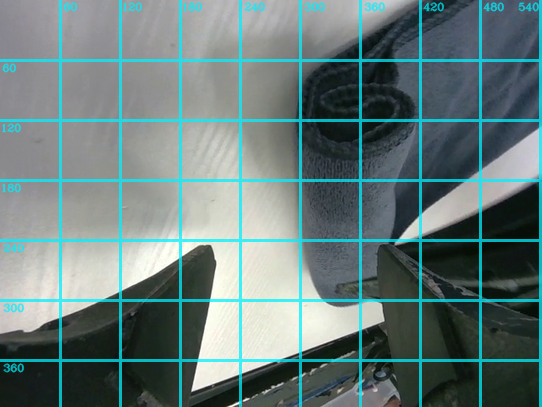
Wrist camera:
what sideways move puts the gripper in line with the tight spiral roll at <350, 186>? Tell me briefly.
Around 0.9 inches right.
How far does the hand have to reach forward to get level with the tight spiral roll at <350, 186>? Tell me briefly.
About 0.8 inches along the axis.
